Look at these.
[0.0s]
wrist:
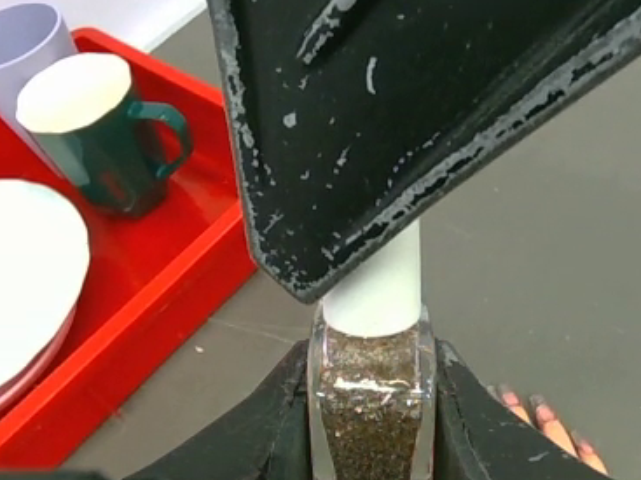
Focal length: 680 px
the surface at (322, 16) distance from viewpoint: 3.1 inches
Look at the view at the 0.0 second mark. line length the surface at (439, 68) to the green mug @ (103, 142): 17.8 inches
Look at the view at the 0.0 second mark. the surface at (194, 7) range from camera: 29.7 inches
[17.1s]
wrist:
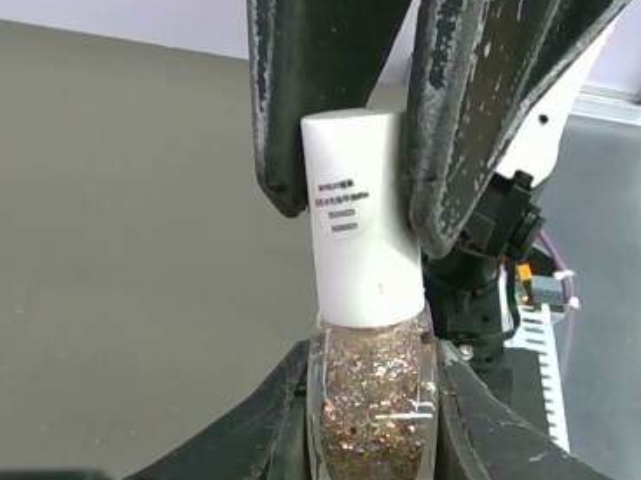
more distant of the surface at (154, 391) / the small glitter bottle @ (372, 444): the surface at (154, 391)
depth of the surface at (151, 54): 29.9 inches
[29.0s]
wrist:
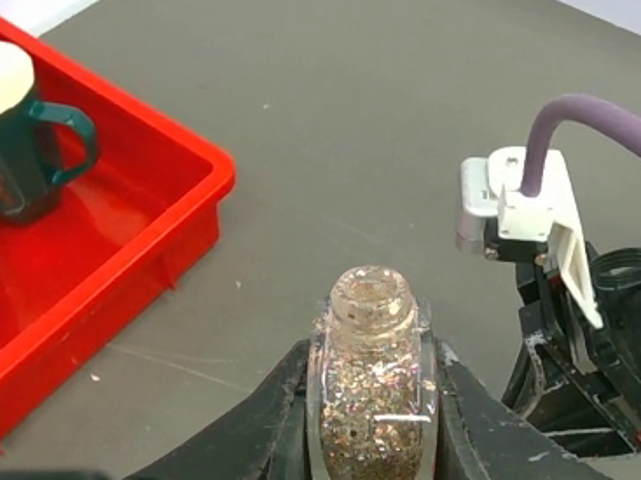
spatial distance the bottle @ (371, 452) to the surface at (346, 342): 0.7 inches
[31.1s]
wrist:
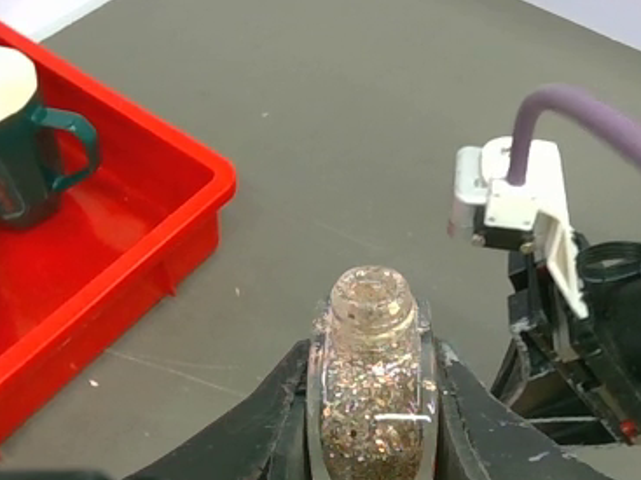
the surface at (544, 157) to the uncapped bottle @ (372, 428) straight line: 8.1 inches
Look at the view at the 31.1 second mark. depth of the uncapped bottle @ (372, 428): 4.0 inches
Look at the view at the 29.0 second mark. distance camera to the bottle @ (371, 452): 4.0 inches
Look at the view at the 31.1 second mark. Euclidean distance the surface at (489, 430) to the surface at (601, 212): 20.0 inches
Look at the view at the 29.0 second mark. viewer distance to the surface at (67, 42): 26.0 inches
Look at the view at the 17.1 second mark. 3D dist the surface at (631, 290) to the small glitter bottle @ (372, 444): 23.1 inches
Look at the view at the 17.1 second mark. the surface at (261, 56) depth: 3.9 inches
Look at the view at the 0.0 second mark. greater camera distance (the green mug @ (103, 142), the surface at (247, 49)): the green mug @ (103, 142)
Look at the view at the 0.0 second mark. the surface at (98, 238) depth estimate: 22.3 inches
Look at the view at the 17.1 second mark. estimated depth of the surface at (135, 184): 25.0 inches
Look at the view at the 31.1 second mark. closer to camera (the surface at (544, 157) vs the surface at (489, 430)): the surface at (489, 430)
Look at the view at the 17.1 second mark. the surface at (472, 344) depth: 21.5 inches
